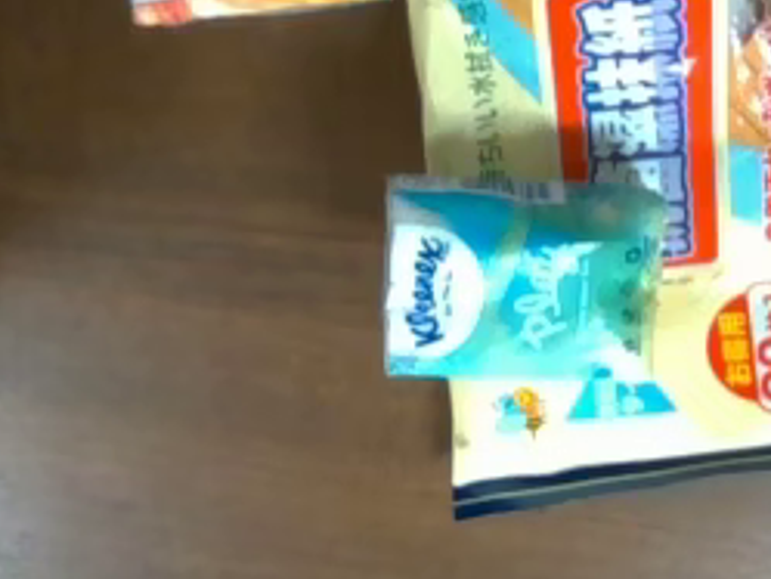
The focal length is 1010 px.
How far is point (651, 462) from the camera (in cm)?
31.2
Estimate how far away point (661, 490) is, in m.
0.34
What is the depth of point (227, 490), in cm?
35.1
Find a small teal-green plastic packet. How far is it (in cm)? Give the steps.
Location: (518, 261)
Endpoints: (389, 276), (658, 284)
Apparent size = √((658 - 389)² + (284 - 276)²) = 269 px
Actual size ≈ 7.2 cm
Distance from the camera = focal length · actual size / apparent size = 1010 · 7.2 / 269 = 27.0 cm
